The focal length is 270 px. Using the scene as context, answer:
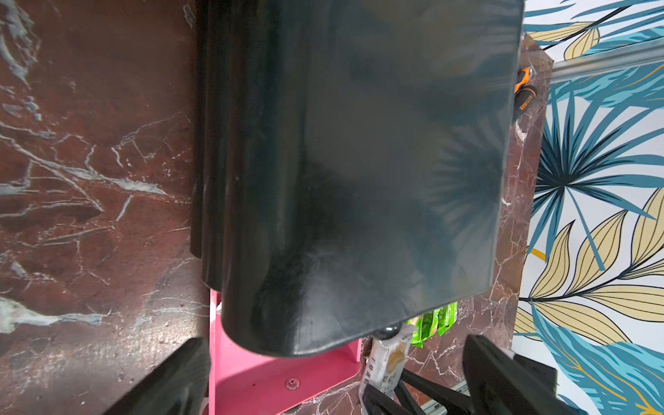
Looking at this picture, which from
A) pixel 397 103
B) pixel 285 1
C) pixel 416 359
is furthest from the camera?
pixel 416 359

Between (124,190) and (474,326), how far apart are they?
25.78 inches

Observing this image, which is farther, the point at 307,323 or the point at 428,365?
the point at 428,365

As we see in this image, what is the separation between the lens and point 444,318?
478 mm

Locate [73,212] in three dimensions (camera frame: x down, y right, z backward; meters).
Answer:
(0.003, -0.194, -0.203)

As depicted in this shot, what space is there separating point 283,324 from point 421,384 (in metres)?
0.22

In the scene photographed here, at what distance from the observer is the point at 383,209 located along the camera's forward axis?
0.432ft

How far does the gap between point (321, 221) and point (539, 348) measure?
0.89 m

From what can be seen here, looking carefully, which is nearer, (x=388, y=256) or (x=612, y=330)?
(x=388, y=256)

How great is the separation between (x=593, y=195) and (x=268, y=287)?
83.6 centimetres

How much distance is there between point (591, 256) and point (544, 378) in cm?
64.3

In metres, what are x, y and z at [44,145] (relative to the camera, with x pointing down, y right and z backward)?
(-0.041, -0.202, -0.189)

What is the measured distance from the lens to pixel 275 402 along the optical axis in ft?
0.94

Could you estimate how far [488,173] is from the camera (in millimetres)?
178

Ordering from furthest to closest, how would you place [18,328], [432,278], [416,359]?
[416,359], [18,328], [432,278]

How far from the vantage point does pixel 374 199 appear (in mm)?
128

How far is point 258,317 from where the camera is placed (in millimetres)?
106

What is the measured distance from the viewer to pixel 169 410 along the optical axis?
0.261 feet

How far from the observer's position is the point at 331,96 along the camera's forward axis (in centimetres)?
11.1

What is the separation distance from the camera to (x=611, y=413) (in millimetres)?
601

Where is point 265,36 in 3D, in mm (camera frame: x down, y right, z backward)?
(-61, -25, -99)

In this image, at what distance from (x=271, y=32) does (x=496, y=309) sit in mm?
738
